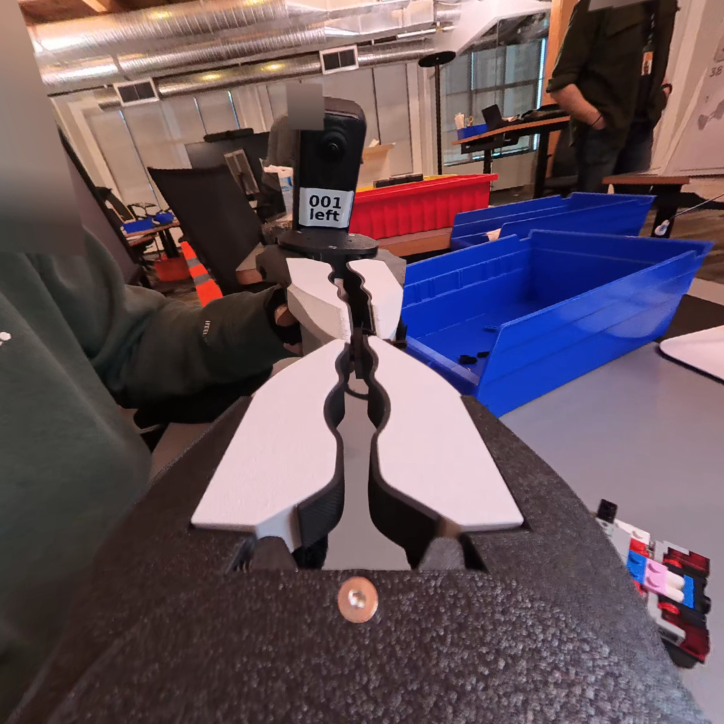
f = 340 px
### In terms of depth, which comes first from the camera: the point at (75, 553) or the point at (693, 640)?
The point at (693, 640) is nearer the lens.

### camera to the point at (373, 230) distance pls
Somewhere near 833 mm.

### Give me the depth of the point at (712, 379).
Approximately 316 mm.

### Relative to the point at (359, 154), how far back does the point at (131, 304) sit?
Something like 127 mm.

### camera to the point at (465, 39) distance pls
It's about 4961 mm away.

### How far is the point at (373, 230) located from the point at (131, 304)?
~611 mm

